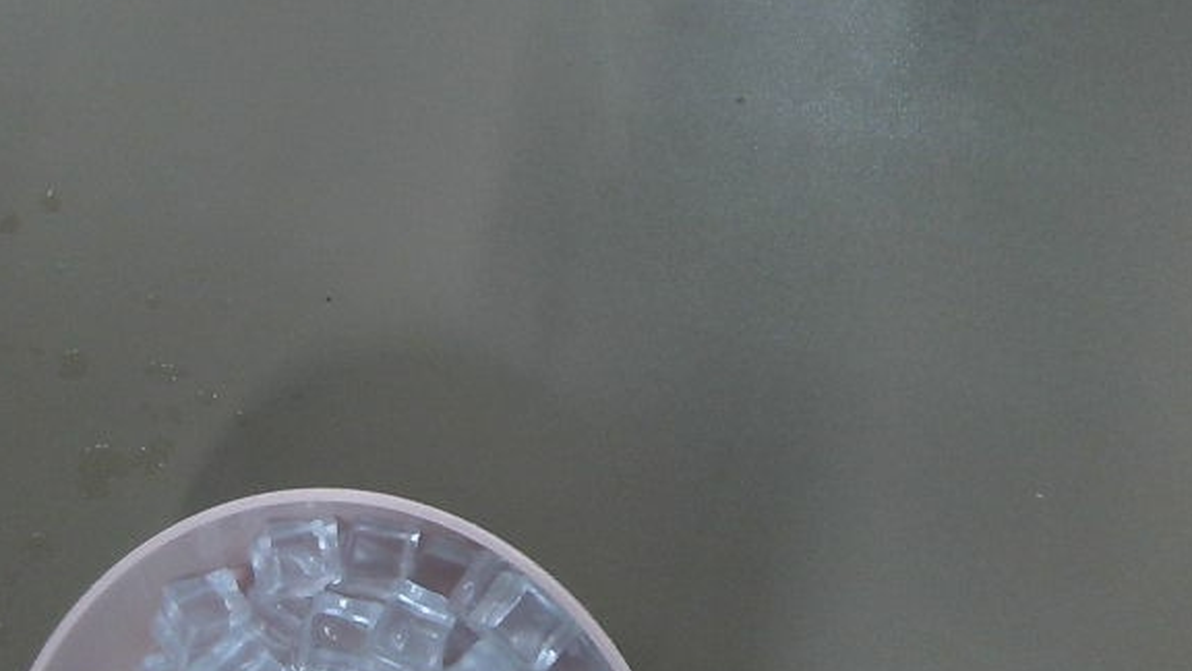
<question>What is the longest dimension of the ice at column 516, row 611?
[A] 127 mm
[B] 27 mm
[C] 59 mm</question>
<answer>[B]</answer>
